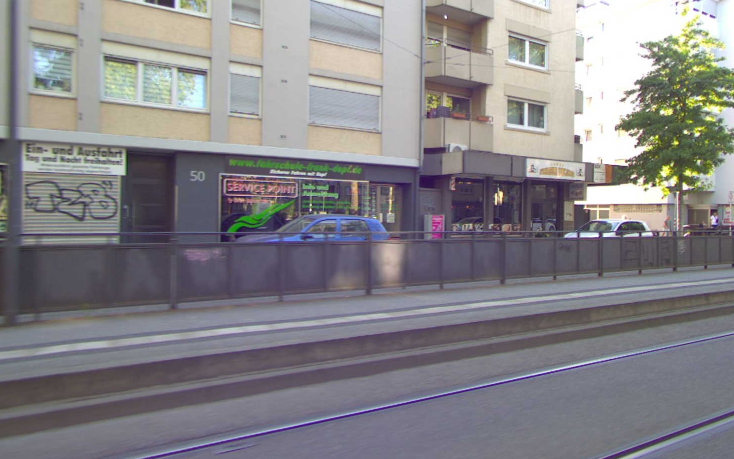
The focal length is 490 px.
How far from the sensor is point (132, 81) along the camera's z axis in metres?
14.1

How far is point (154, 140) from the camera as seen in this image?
14.2 metres

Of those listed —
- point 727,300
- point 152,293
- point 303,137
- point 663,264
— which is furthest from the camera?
point 303,137

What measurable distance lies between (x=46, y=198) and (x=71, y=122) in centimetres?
205

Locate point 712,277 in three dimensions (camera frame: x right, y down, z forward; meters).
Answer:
(6.81, 0.92, 9.58)

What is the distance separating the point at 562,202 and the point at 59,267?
21520mm

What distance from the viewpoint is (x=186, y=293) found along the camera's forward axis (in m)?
6.38

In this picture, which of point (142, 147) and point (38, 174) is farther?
point (142, 147)

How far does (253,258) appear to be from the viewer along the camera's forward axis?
6819 millimetres

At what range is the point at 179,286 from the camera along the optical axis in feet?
20.8

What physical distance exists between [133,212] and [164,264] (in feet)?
33.4

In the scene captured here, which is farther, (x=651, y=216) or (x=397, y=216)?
(x=651, y=216)

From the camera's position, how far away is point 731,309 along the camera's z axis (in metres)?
8.00

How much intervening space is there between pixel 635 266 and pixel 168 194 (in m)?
13.4

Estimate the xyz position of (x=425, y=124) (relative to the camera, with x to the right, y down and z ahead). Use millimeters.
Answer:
(2293, -4003, 19210)

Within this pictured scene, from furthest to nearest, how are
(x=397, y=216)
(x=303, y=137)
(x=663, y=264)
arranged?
1. (x=397, y=216)
2. (x=303, y=137)
3. (x=663, y=264)

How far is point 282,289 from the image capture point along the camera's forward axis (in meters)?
7.04

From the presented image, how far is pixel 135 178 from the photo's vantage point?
15.2 m

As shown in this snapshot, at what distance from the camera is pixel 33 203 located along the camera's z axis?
13.1 meters

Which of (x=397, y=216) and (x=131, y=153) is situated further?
(x=397, y=216)

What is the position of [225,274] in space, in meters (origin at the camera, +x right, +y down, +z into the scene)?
(-1.89, 0.57, 6.62)

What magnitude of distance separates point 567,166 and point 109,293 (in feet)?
61.3

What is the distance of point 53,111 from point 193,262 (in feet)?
31.7
